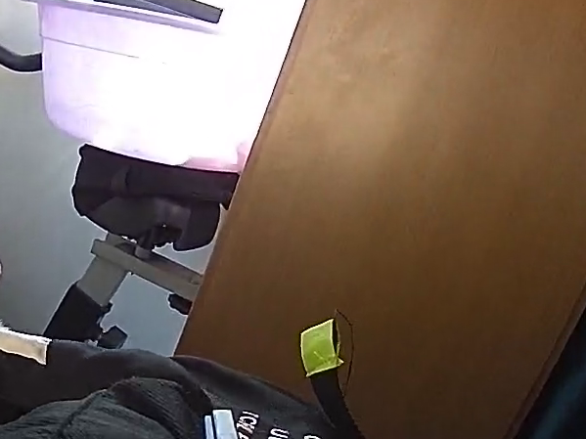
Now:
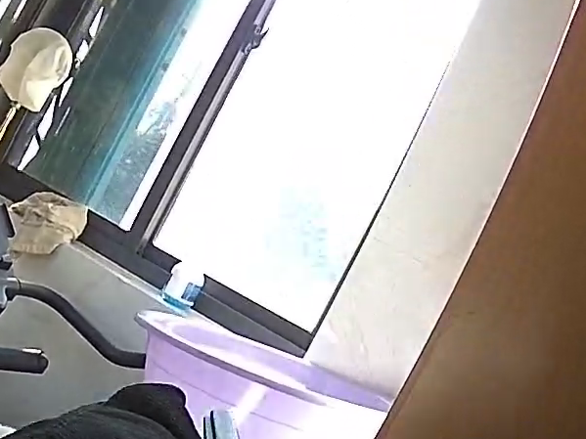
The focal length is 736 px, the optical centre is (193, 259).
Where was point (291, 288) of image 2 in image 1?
out of view
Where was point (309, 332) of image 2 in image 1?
[218, 8]
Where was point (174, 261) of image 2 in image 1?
out of view
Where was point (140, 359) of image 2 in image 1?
[38, 57]
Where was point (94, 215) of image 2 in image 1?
out of view
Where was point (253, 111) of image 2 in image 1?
out of view
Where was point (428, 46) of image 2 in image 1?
out of view
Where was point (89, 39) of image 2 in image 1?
out of view
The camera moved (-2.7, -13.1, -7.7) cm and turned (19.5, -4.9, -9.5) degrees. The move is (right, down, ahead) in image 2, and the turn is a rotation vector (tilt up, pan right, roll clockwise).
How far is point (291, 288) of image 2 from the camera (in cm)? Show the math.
Match in image 1: out of view, so can't triangulate
Estimated depth ~ 150.9 cm
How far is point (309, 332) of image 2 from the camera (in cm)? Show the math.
Match in image 1: (218, 8)
Lens distortion: too large to triangulate
Estimated depth ~ 146.0 cm
